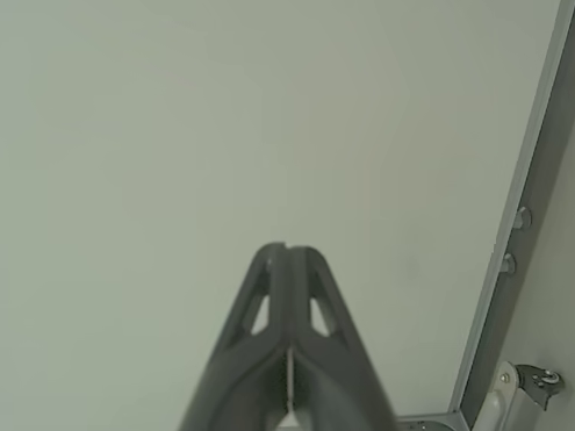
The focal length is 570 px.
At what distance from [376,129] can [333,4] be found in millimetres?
169

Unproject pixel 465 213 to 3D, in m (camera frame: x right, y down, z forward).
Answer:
(0.253, -0.003, 0.821)

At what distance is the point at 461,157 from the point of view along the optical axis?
774mm

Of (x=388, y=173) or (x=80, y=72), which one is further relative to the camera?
(x=388, y=173)

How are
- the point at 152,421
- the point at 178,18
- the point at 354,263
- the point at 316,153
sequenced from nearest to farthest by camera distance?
the point at 178,18 < the point at 316,153 < the point at 354,263 < the point at 152,421

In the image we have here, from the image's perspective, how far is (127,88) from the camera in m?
0.68

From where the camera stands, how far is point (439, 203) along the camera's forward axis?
2.658 feet

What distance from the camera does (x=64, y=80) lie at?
66.3 centimetres

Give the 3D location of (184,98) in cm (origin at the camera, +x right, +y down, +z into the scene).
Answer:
(-12.6, -14.3, 69.1)

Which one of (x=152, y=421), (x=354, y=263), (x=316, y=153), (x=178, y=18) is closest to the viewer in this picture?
(x=178, y=18)

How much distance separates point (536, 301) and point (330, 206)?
0.37 m

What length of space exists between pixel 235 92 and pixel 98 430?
0.63m

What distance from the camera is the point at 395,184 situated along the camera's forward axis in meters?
0.78

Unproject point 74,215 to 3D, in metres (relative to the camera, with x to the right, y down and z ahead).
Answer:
(-0.282, 0.000, 0.749)

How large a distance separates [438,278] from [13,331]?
2.102 feet

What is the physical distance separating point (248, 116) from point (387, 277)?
33.3cm

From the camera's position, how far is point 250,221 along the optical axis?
2.592ft

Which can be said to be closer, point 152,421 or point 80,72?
point 80,72

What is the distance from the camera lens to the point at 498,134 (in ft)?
2.50

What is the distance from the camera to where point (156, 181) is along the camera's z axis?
29.24 inches

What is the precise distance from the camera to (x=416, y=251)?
0.85 m

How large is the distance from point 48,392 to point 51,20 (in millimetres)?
582
